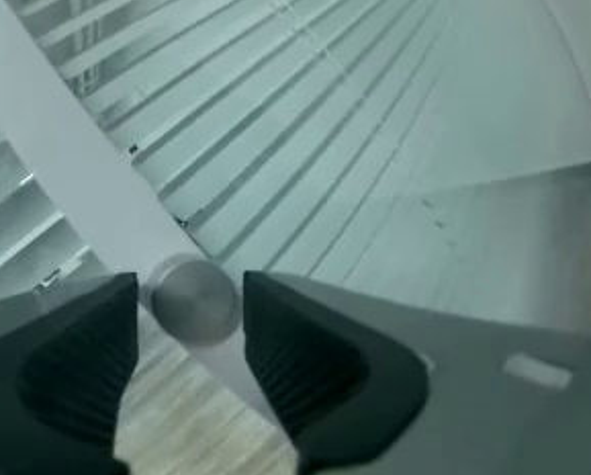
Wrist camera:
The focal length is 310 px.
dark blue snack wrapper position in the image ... Not in the image.
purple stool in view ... 0.
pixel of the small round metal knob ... (197, 297)
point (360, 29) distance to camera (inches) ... 8.0
